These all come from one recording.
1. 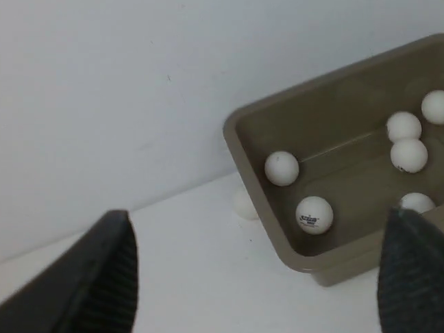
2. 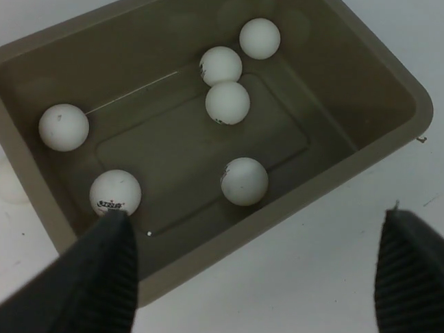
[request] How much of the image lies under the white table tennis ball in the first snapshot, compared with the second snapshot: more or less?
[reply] Less.
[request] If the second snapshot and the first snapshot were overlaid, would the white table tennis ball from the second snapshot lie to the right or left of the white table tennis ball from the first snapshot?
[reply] Left.
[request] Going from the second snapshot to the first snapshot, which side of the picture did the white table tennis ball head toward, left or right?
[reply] Right.
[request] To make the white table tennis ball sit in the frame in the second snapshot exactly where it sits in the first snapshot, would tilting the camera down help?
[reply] No.
